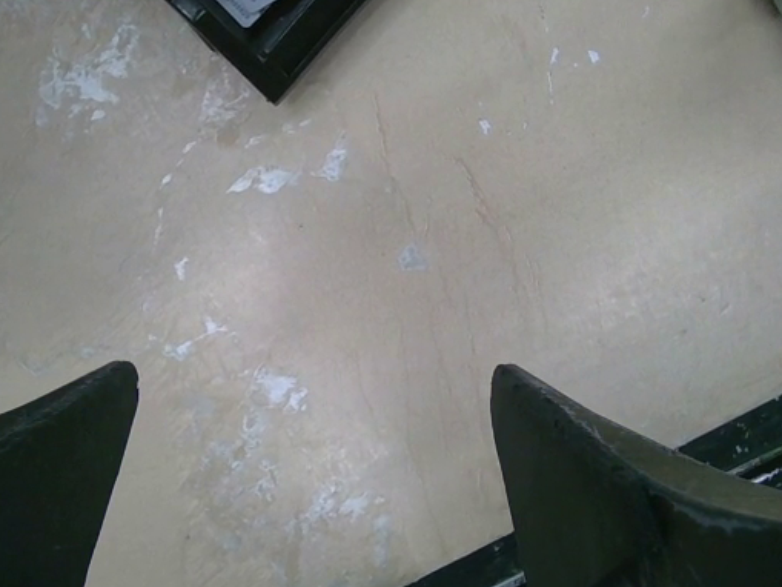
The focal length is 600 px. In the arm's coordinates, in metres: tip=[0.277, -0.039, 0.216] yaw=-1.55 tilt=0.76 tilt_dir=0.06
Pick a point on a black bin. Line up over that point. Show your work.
Black bin: at (308, 36)
Where the gripper would land: (342, 294)
Gap right in the picture ≈ -0.015 m
Gap up in the picture ≈ 0.133 m
Picture right, in the arm's axes = (cos(yaw), sin(yaw)) = (cos(-1.55), sin(-1.55)) = (0.021, -1.000)
Picture up, in the arm's axes = (-sin(yaw), cos(yaw)) = (1.000, 0.021)
Move = gap right * picture right + gap up * picture up = -0.015 * (0.021, -1.000) + 0.133 * (1.000, 0.021) = (0.133, 0.018) m
Target = tip + move = (0.277, -0.039) + (0.133, 0.018) = (0.410, -0.021) m
Length of the move = sqrt(0.133^2 + 0.018^2) = 0.134 m
Lined up before the move (within 0.02 m)? 0.134 >= 0.02, so no
